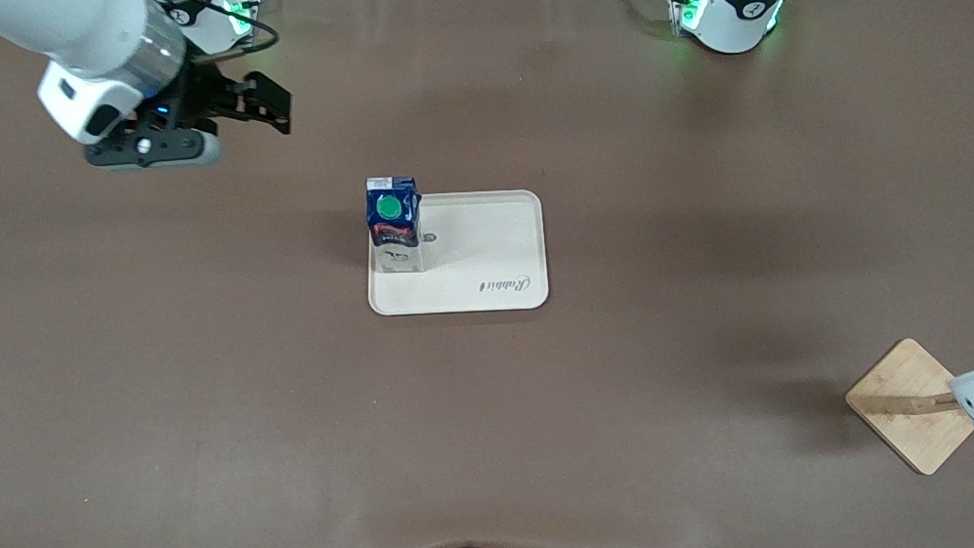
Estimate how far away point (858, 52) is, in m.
1.26
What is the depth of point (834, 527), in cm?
96.5
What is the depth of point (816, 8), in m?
1.30
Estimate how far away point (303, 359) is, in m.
1.07
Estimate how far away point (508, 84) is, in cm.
123.7
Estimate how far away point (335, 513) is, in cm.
98.5
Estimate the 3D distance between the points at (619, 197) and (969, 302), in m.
0.60
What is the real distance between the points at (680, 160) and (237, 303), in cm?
83.3
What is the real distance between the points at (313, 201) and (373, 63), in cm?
31.6
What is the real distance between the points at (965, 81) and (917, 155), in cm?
21.0
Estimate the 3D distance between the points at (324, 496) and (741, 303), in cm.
75.1
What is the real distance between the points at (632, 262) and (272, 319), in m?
0.63
